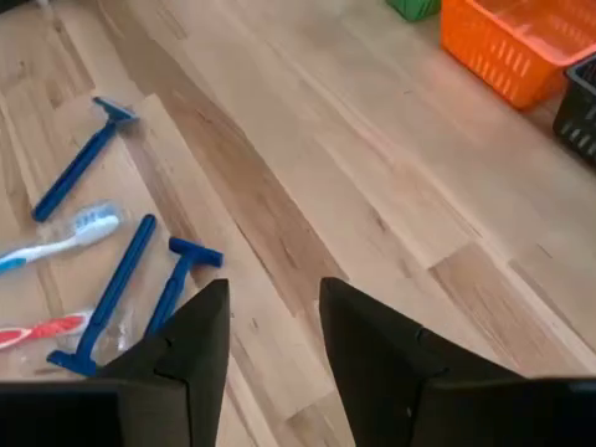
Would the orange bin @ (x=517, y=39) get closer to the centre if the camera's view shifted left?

No.

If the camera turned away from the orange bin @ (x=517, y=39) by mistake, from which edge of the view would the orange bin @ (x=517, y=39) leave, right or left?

Right.

